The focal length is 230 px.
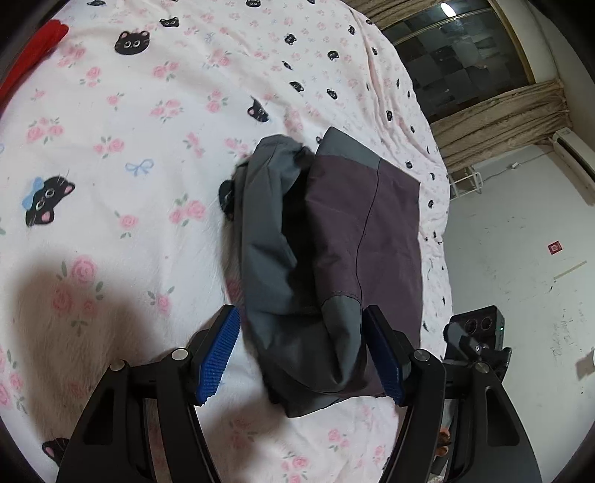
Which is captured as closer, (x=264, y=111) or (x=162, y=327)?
(x=162, y=327)

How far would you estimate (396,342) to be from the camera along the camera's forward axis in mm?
82

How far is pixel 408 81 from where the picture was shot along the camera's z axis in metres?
0.545

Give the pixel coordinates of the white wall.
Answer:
(521, 260)

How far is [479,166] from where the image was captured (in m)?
1.600

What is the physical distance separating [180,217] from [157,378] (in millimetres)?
82

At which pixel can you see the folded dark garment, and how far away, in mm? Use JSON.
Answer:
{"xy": [334, 268], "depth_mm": 108}

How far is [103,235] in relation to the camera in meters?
0.074

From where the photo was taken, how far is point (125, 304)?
0.239 feet

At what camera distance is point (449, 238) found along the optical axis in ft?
5.252

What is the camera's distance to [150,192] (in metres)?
0.101

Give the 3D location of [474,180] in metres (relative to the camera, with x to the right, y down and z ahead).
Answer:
(1.554, -0.632, 1.504)

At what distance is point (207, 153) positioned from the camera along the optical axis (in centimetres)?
13.8

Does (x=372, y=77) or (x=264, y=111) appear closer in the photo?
(x=264, y=111)

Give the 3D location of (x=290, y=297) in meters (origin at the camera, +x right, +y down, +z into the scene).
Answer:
(-0.004, 0.022, 0.111)

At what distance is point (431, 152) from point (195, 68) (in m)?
0.865

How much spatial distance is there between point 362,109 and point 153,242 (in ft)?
2.018

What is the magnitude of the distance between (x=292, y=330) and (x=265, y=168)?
9.0 centimetres
